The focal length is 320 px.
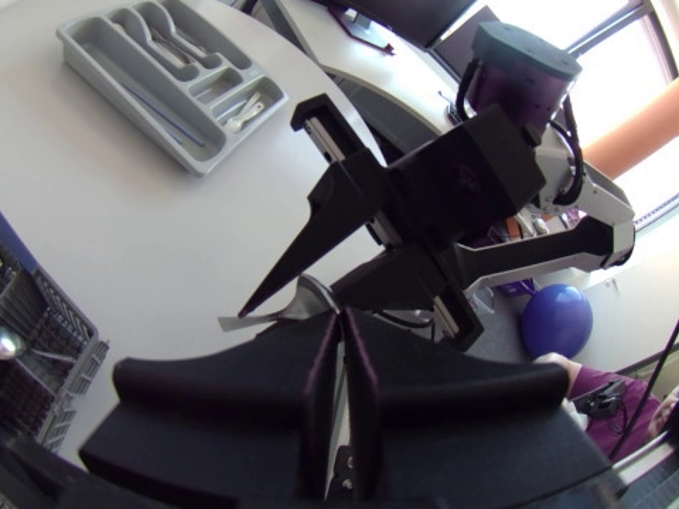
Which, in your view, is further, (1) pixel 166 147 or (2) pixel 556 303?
(2) pixel 556 303

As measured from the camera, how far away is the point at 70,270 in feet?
0.80

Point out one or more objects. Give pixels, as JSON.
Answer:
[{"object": "organizer", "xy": [170, 71]}]

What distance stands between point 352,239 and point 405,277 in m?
0.40

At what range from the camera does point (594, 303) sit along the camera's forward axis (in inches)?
98.20

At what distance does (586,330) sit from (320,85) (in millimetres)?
2836

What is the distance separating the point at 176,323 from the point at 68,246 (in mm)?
148

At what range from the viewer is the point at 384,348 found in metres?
0.07

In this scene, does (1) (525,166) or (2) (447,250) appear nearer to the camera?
(1) (525,166)

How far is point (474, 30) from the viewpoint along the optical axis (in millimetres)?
1167

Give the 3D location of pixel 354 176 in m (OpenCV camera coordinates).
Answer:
(0.007, -0.037, 0.147)

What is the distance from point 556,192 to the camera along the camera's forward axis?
0.20 m

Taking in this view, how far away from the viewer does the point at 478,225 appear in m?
0.14

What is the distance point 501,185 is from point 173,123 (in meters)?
0.44

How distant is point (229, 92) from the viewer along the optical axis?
43.6 centimetres

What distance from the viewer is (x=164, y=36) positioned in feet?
1.37

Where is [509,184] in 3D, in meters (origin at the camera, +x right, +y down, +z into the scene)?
(0.066, -0.026, 0.110)

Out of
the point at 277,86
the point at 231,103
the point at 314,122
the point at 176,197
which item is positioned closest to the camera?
the point at 314,122
